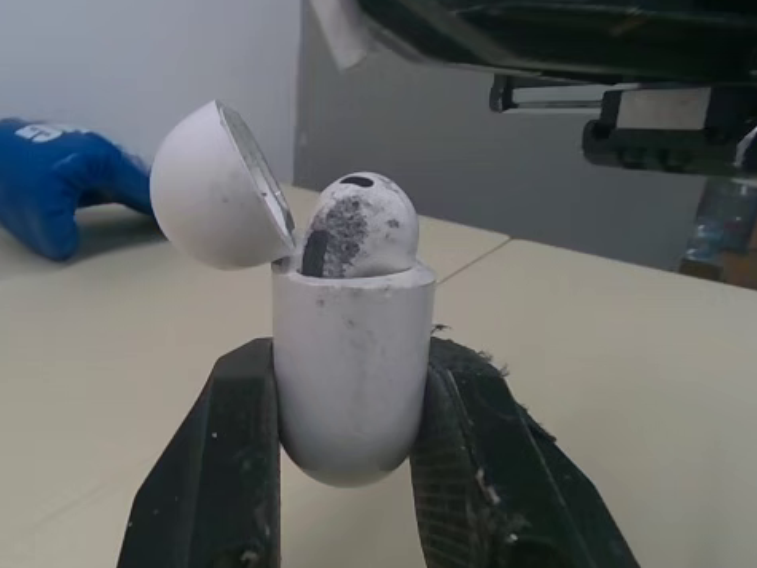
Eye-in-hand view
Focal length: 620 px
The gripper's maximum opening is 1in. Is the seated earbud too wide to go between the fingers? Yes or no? no
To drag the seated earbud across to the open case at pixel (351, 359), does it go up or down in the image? down
